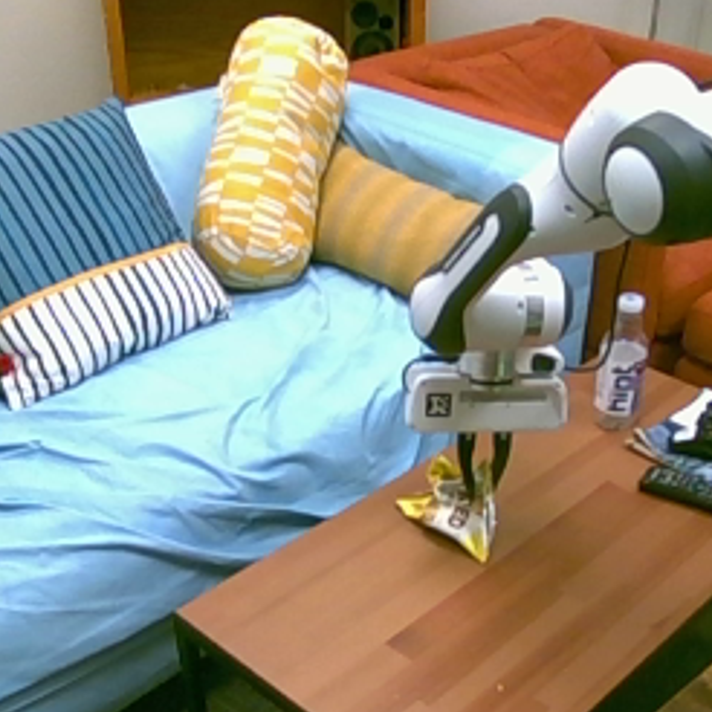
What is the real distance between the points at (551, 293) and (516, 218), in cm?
17.7
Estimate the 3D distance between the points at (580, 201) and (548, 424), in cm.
41.7
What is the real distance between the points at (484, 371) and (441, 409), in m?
0.07
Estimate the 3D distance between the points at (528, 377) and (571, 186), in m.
0.36
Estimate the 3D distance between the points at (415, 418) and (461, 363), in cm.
8.8
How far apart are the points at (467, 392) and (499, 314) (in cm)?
18.2
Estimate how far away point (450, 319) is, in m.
1.21
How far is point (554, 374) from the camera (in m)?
1.39
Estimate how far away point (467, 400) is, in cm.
140.1
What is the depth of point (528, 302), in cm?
124.2
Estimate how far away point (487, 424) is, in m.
1.41
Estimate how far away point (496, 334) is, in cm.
124.1
